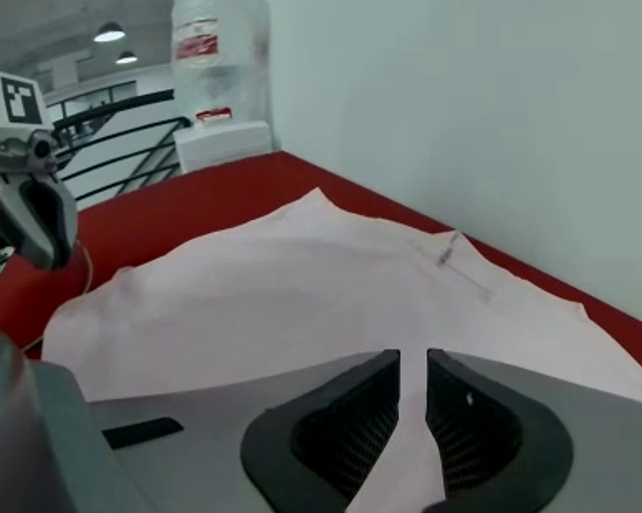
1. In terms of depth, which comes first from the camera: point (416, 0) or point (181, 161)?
point (416, 0)
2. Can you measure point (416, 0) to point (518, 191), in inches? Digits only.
12.4
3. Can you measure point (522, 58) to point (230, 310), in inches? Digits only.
16.0
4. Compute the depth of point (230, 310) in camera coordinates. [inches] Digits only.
9.8
